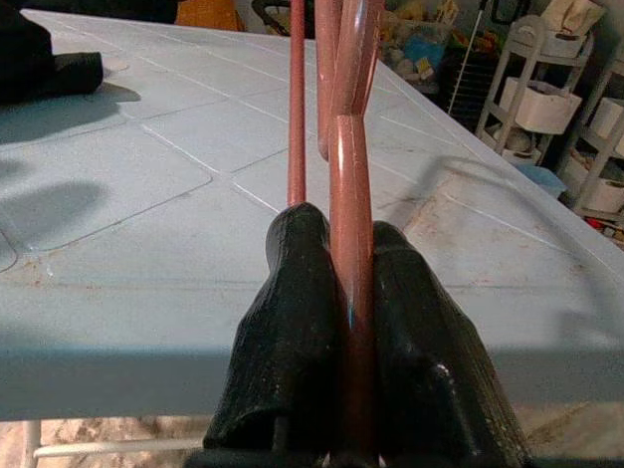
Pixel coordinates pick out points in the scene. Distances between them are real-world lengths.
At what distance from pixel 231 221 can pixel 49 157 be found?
124 millimetres

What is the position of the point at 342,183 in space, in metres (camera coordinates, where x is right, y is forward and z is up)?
(0.006, 0.084, 0.010)

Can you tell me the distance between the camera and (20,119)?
27.3cm

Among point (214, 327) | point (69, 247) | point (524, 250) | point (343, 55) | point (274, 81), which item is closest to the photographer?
point (343, 55)

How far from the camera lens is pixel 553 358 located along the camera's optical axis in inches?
6.12

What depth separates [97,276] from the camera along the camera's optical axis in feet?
0.493

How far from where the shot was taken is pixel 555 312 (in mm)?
173

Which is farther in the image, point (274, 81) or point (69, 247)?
point (274, 81)

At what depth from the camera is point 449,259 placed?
199mm

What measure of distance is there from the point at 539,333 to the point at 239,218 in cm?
13.9

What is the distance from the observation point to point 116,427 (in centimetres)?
83.8

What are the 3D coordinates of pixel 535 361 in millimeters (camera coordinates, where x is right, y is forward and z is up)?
(85, 155, -49)

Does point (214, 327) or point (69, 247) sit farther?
point (69, 247)

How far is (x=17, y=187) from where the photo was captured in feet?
0.654

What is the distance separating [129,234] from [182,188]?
0.163ft

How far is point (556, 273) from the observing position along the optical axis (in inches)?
7.83

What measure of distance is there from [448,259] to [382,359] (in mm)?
147

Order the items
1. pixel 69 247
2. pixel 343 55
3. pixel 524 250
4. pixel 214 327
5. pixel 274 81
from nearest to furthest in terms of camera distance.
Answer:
pixel 343 55 → pixel 214 327 → pixel 69 247 → pixel 524 250 → pixel 274 81

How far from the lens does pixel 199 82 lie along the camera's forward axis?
1.396 feet

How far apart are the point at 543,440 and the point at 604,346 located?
961 mm

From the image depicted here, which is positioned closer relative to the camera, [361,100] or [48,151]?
[361,100]

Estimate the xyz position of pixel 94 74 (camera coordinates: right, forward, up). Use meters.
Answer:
(-0.181, 0.333, 0.133)

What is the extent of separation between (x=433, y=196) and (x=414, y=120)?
17.4cm
